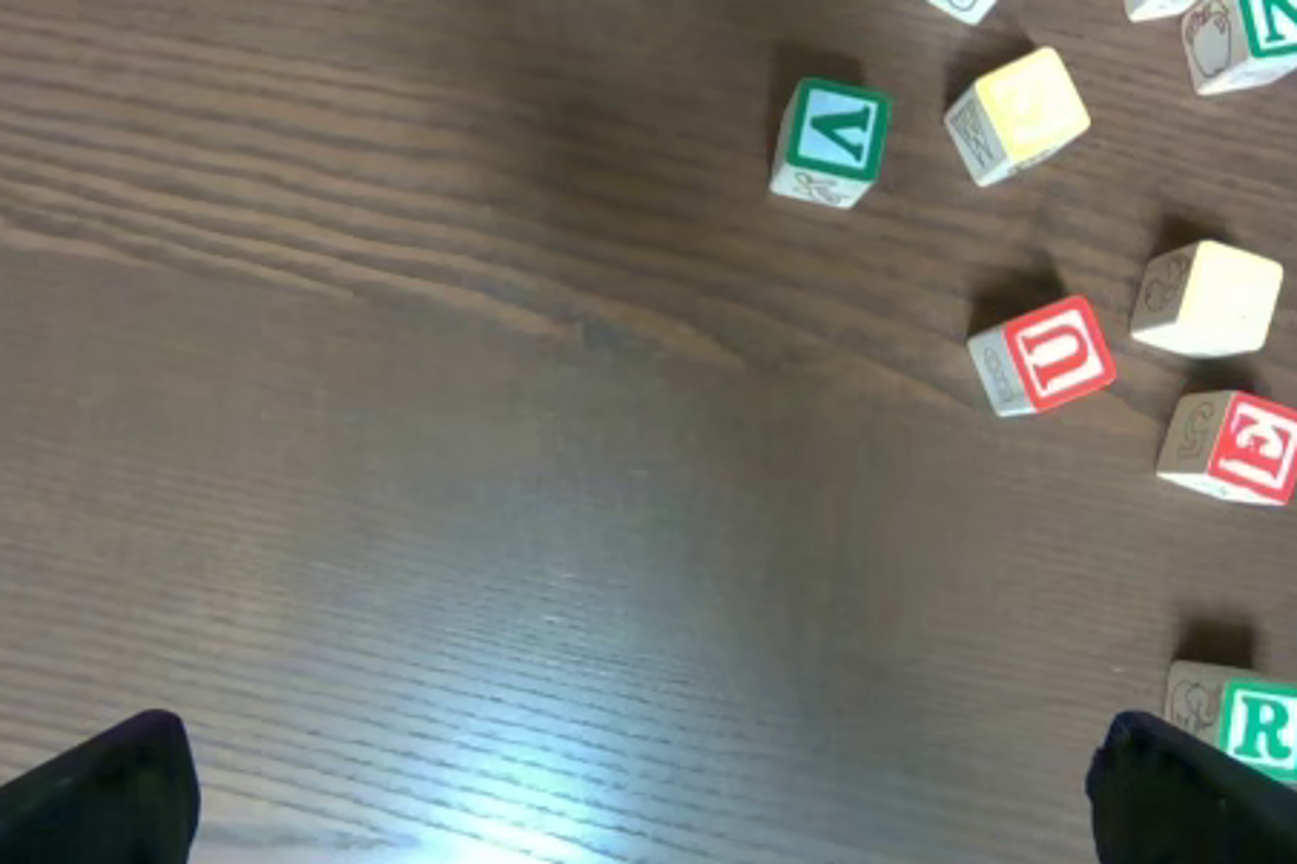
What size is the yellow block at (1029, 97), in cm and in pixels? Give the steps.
Real span ≈ 3.0 cm
Opposite edges: (1013, 65), (1054, 147)
Span in the image = sqrt((1054 - 1013)^2 + (147 - 65)^2) = 92 px
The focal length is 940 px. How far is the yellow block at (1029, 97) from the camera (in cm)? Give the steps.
Distance = focal length * real span / span in the image = 940 * 3.0 / 92 = 30.7 cm
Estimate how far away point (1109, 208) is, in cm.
33.0
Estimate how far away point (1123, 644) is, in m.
0.325
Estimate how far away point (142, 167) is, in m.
0.323
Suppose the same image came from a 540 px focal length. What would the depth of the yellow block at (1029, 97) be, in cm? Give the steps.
Distance = focal length * real span / span in the image = 540 * 3.0 / 92 = 17.6 cm
